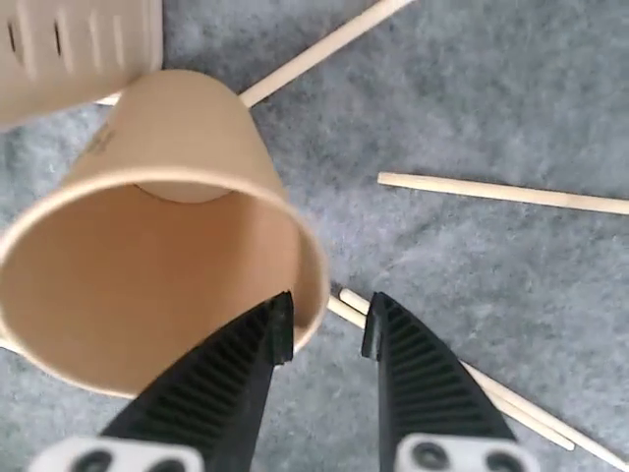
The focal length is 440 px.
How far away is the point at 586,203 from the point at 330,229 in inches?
4.16

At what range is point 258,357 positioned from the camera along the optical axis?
0.347 ft

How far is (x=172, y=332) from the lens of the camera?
14.6cm

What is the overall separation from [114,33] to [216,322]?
0.095 metres

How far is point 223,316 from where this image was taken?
6.12 inches

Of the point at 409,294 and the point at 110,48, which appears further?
the point at 409,294

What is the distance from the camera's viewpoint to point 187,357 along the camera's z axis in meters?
0.098

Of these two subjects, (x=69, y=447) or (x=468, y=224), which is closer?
(x=69, y=447)

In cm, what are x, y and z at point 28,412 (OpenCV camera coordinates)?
(-15.5, 9.2, 23.1)

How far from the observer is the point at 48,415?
231mm

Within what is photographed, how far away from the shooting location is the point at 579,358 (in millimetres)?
214

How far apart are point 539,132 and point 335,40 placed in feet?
0.282

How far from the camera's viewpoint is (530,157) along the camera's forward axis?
17.7 cm

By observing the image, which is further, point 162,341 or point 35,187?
point 35,187

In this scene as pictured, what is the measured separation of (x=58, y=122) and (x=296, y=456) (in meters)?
0.198

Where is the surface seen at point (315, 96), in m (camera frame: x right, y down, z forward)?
(-0.003, -0.054, 0.170)

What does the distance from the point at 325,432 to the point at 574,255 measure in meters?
0.149

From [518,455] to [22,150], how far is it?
0.657 ft

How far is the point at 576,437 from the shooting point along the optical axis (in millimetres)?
230

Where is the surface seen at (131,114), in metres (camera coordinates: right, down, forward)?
(-0.053, -0.033, 0.122)

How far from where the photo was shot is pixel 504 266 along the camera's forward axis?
196mm

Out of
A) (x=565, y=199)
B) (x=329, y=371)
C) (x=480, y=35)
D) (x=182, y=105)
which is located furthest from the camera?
(x=329, y=371)

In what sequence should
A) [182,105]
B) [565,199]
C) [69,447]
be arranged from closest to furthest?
[69,447] → [182,105] → [565,199]
